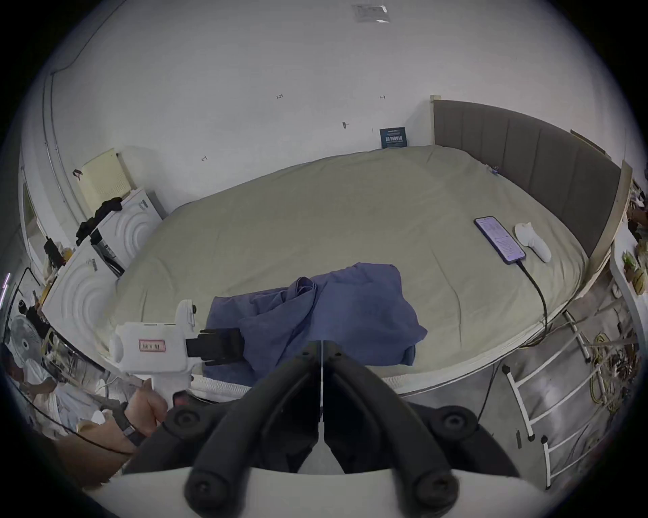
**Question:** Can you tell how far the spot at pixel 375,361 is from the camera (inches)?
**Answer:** 8.7 in

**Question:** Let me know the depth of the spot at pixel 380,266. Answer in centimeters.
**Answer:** 33.3 cm

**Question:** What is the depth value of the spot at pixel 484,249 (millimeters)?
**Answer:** 341 mm

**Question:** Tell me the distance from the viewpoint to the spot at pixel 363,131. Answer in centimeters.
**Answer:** 102.1 cm

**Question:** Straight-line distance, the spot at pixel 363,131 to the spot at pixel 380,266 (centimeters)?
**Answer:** 108.4 cm

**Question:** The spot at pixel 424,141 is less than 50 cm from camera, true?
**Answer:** no

